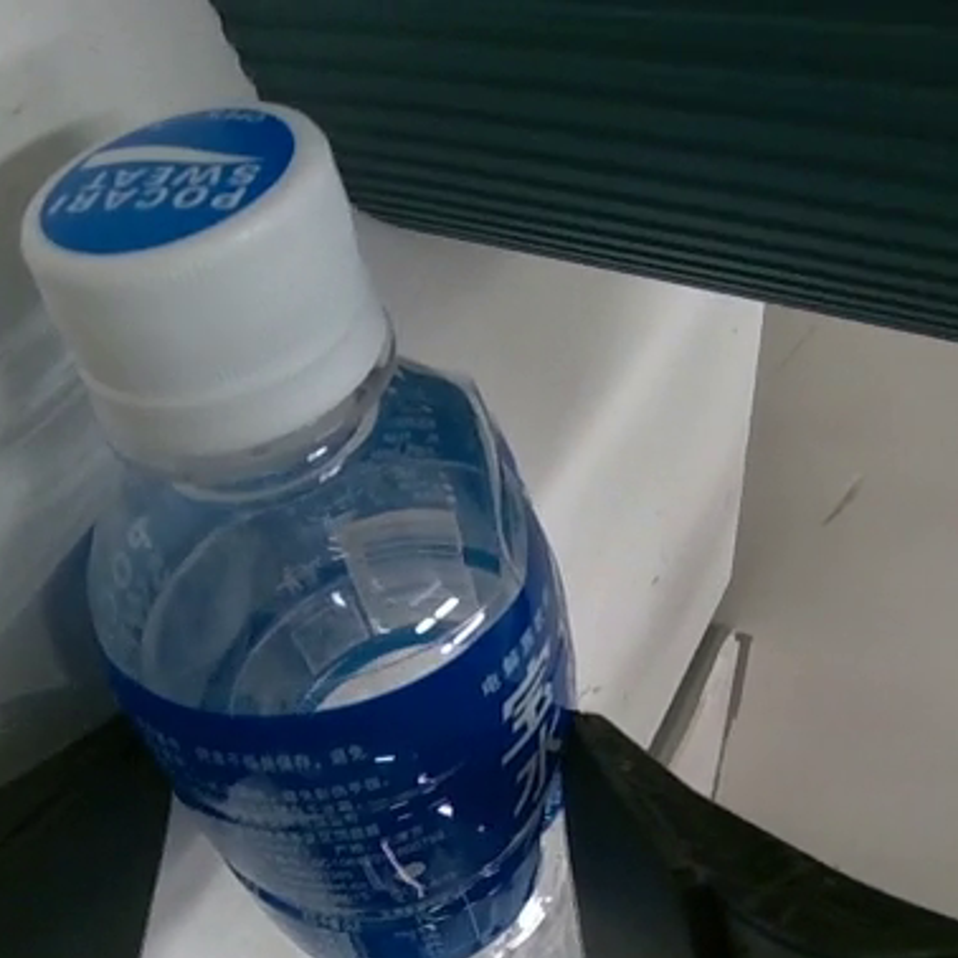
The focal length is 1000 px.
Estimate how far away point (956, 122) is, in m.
0.09
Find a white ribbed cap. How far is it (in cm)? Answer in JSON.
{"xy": [191, 252], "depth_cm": 8.4}
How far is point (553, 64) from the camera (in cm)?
10.8
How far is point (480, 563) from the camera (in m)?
0.11
